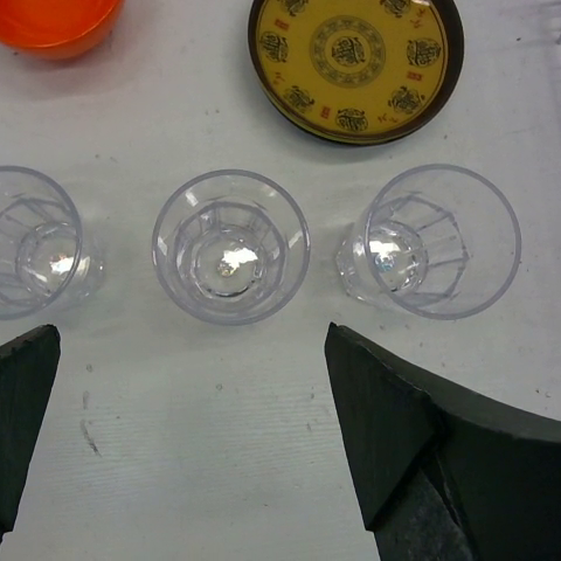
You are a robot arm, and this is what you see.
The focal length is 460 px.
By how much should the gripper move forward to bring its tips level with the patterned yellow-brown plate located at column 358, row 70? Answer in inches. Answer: 9.8 inches
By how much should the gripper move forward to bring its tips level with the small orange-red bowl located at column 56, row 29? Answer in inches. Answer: 10.8 inches
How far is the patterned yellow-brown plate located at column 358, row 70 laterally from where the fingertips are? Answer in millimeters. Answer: Right 114 millimeters
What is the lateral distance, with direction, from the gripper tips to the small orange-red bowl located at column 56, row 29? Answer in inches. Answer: Left 4.1 inches
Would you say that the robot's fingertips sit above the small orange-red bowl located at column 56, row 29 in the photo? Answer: No
